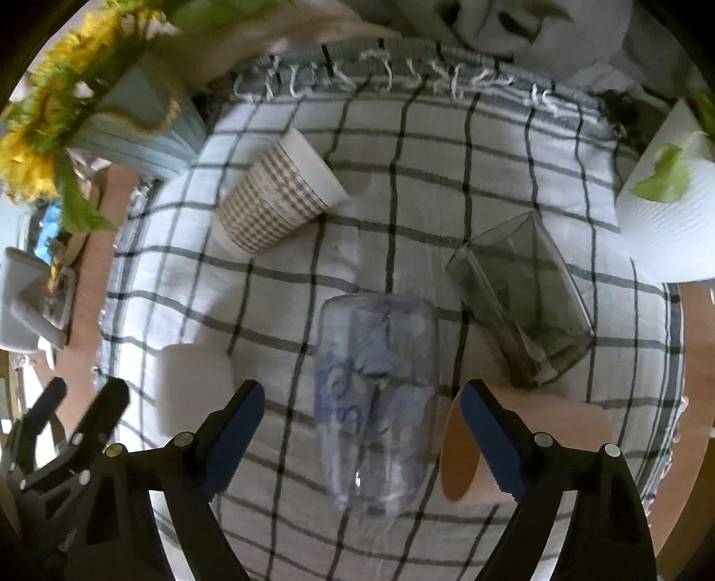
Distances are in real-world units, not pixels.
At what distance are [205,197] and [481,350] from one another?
0.966ft

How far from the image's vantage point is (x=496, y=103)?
0.200 meters

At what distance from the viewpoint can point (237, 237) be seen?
0.176 m

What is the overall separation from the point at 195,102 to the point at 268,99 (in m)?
0.107

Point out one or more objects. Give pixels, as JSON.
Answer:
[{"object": "clear cup", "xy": [375, 402]}]

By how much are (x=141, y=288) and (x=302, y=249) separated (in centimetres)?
20.5

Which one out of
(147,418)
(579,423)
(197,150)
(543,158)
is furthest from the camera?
(197,150)

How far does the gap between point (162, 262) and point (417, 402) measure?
0.925ft

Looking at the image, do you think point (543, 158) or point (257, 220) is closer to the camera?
point (257, 220)

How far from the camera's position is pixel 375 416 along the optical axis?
11.9 centimetres

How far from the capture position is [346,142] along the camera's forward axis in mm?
223

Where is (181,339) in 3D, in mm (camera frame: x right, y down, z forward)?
(-168, 31, 217)

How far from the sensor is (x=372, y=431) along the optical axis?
119 mm

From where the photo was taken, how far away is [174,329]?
0.220 metres

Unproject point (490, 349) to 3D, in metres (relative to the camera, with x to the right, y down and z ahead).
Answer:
(0.091, 0.030, 0.177)

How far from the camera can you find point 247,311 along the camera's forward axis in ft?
0.690

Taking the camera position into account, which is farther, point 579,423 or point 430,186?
point 430,186

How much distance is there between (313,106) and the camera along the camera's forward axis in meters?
0.239
